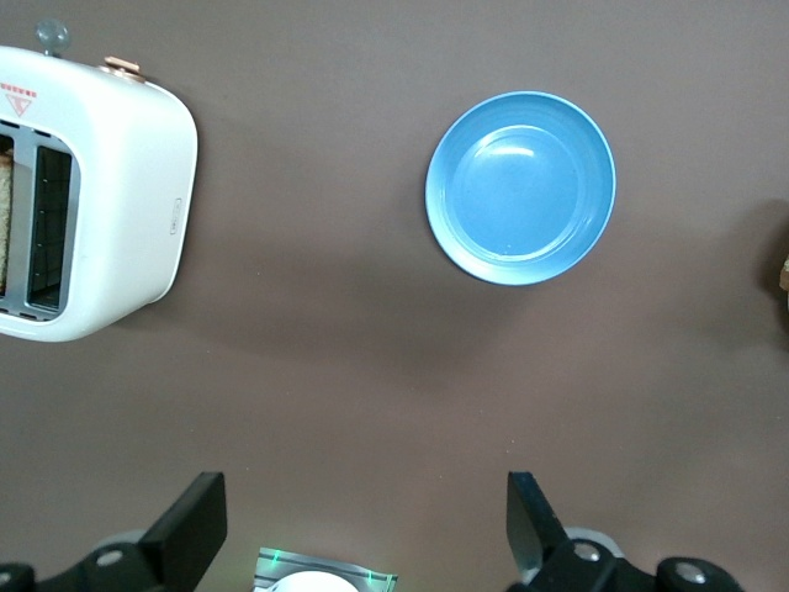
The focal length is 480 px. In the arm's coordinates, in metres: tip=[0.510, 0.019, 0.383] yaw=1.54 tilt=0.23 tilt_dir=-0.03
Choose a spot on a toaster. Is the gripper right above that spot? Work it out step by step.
Toaster: pixel (99, 184)
Going straight down, the gripper lands at: (389, 248)
Gap right in the image ≈ -0.215 m
Gap up in the image ≈ 0.086 m
Image right, in the arm's axes = (cos(yaw), sin(yaw)) = (cos(1.54), sin(1.54)) = (0.031, 1.000)
Image up, in the arm's axes = (-sin(yaw), cos(yaw)) = (-1.000, 0.031)
Move = gap right × image right + gap up × image up = -0.215 × (0.031, 1.000) + 0.086 × (-1.000, 0.031) = (-0.093, -0.212) m
Target = tip + move = (0.510, 0.019) + (-0.093, -0.212) = (0.417, -0.193) m
Length of the move = √((-0.093)² + (-0.212)²) = 0.232 m
Lined up (within 0.02 m)? 0.232 ≥ 0.02, so no
